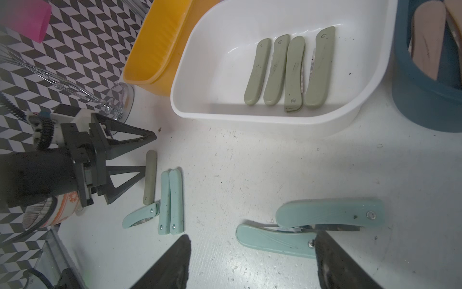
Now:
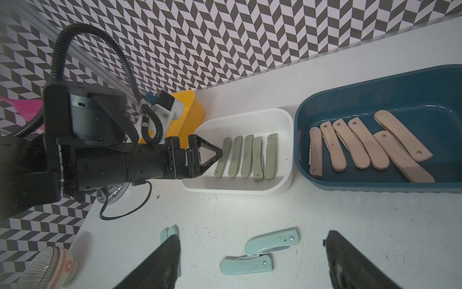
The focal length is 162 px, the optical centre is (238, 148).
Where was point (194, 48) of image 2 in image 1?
out of view
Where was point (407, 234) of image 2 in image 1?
out of view
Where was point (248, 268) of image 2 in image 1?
[280, 245]
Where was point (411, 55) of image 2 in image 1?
out of view
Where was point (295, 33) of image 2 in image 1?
out of view
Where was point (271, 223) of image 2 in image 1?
[327, 184]
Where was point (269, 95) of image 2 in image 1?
out of view
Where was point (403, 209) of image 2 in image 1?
out of view
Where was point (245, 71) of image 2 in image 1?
out of view
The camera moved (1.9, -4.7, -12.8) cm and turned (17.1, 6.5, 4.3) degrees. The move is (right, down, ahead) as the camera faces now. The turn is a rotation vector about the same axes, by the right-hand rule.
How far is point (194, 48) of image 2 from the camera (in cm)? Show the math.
Same point in image 1: out of view, so can't triangulate
Depth ≈ 50.2 cm
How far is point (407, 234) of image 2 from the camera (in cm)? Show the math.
Same point in image 1: out of view, so can't triangulate
Depth ≈ 21.3 cm
